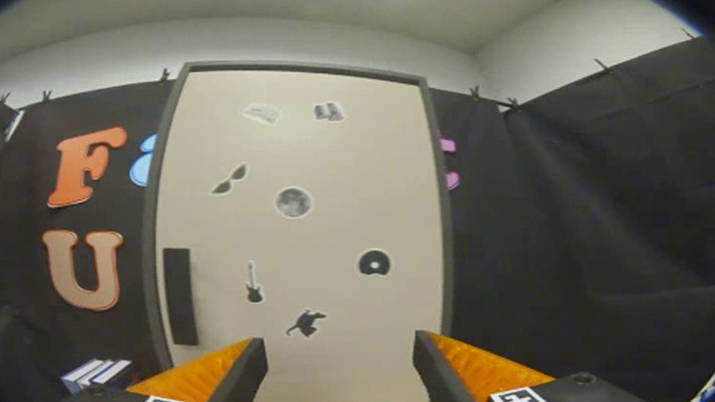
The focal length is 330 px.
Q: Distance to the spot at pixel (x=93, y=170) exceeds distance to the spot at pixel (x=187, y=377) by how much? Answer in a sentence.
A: Subtracting the depth of the spot at pixel (x=187, y=377) from that of the spot at pixel (x=93, y=170) gives 610 millimetres.
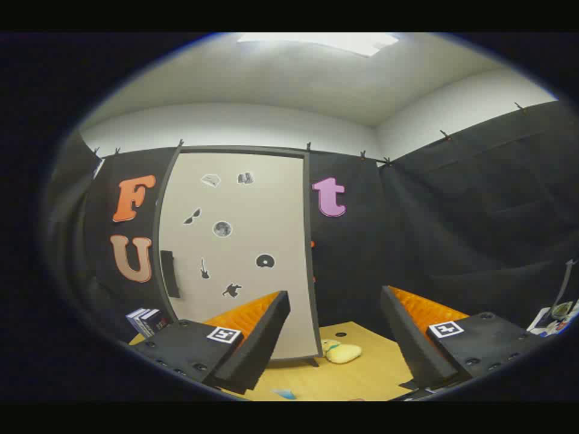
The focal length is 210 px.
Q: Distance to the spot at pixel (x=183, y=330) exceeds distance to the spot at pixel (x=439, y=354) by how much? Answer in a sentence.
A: Subtracting the depth of the spot at pixel (x=439, y=354) from that of the spot at pixel (x=183, y=330) gives 29 millimetres.
